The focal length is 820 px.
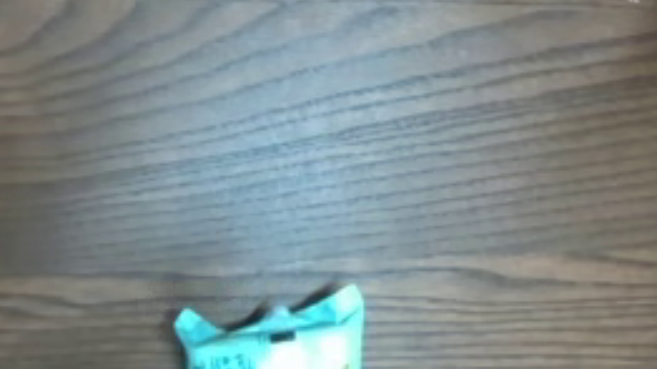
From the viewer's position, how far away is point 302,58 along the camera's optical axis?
0.38 m

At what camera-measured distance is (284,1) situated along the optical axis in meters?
0.37

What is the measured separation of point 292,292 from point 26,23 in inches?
6.55

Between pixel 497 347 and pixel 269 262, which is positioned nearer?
pixel 269 262

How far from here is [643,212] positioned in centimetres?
41.2

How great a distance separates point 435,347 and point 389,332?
2.3 cm

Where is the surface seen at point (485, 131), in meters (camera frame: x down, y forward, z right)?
(-0.025, 0.394, 0.075)

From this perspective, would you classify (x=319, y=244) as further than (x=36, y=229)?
Yes

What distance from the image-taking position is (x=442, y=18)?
15.38 inches

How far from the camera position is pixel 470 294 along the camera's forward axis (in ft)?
1.28

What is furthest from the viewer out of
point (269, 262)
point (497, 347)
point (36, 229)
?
point (497, 347)

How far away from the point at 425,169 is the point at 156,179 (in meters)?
0.12

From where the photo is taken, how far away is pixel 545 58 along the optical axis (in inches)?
15.84

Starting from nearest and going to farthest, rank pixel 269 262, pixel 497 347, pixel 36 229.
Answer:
pixel 36 229
pixel 269 262
pixel 497 347

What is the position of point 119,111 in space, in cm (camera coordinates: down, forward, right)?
(-3.2, 35.5, -9.2)

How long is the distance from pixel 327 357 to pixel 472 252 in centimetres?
9.4

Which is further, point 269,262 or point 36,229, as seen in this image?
point 269,262

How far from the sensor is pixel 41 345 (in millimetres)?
345

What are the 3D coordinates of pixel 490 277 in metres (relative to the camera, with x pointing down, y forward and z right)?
(0.044, 0.393, 0.077)

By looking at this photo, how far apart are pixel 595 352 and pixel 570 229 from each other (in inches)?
2.42

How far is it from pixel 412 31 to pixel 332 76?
1.78 inches

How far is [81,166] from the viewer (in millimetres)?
351

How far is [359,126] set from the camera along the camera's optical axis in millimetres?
380
